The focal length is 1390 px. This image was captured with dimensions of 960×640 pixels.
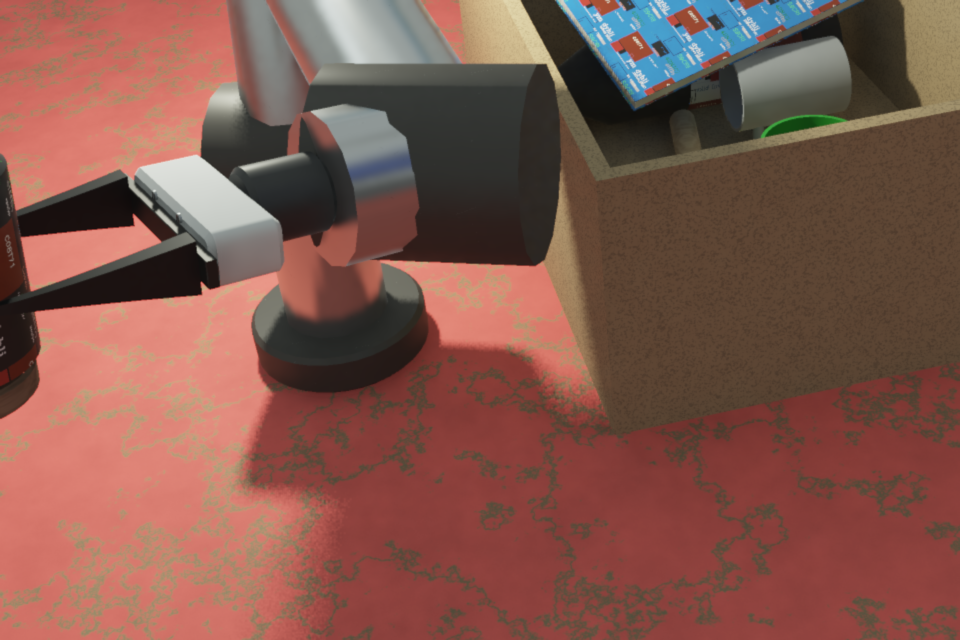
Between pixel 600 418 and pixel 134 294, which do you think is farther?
pixel 600 418

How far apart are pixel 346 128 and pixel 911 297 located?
0.491 m

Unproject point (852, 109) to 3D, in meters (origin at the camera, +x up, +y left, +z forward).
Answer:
(0.207, -0.367, 1.370)

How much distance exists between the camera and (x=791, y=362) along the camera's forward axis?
102.3 centimetres

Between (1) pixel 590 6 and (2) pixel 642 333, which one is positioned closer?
(2) pixel 642 333

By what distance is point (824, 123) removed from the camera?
1.174 m

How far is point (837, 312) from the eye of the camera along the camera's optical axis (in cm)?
100.4

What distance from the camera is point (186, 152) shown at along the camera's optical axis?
1.460m

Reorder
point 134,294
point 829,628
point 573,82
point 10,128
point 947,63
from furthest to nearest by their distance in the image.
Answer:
point 10,128 → point 573,82 → point 947,63 → point 829,628 → point 134,294

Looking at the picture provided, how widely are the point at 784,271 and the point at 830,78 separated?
0.366 metres

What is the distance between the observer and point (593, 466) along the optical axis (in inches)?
39.68

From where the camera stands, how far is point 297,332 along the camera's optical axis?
1121 millimetres

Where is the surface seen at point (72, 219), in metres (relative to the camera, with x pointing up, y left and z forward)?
(0.052, 0.209, 0.713)

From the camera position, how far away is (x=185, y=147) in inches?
57.84

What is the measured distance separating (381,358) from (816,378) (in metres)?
0.335

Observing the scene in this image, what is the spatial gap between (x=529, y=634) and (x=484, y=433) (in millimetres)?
200

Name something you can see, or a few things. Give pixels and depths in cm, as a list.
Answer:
- mug (786, 84): 126.6 cm

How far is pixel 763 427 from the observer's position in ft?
3.349
